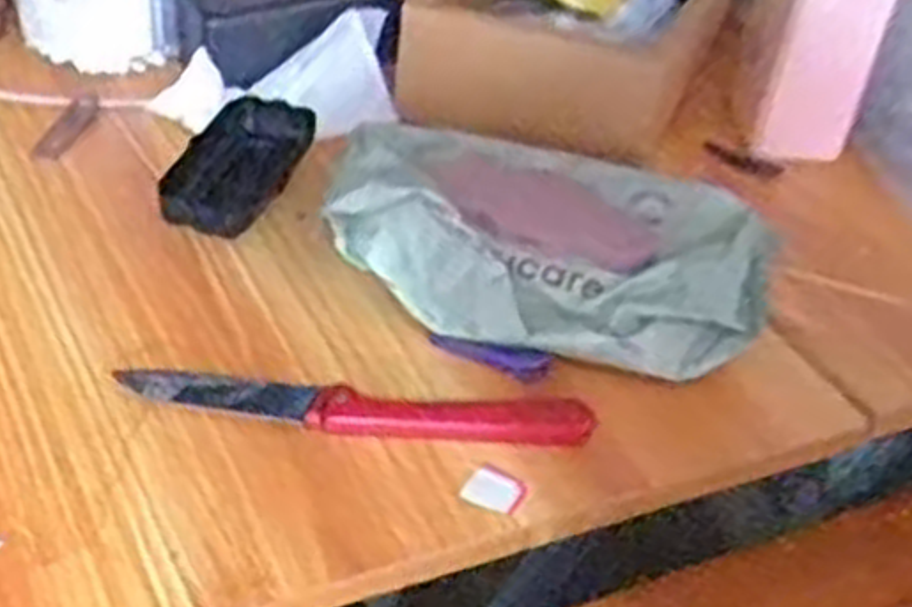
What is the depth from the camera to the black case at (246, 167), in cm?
68.6
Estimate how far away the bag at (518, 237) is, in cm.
62.1
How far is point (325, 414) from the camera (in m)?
0.564
